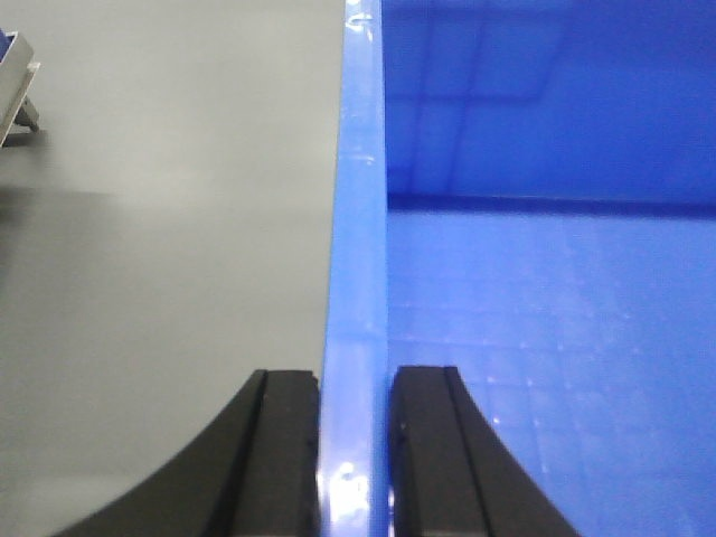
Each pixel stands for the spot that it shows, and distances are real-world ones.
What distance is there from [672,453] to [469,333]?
0.11 metres

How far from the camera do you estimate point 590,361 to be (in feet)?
0.97

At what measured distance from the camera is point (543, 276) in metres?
0.33

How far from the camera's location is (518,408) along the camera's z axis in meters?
0.28

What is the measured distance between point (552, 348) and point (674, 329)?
0.240ft

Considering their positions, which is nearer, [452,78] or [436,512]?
[436,512]

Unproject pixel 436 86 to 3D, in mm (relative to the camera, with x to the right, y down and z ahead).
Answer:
(48, -83, 293)

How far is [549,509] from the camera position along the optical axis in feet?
0.22

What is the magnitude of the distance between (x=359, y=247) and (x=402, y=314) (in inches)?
8.47

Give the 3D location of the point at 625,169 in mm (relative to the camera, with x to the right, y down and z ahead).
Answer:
(169, -46, 338)

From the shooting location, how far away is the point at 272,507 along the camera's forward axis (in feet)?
0.24

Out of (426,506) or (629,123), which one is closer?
(426,506)

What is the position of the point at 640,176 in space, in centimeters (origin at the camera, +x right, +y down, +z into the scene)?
(18.2, -4.3, 34.6)

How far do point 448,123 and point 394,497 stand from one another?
9.85 inches

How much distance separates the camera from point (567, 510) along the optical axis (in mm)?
275

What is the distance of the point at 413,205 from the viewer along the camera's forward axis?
0.36m

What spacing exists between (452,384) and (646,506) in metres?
0.22

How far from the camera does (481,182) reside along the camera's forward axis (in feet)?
1.15

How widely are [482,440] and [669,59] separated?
0.868ft

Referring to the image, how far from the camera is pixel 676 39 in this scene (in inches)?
10.54

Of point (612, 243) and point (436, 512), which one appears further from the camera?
point (612, 243)
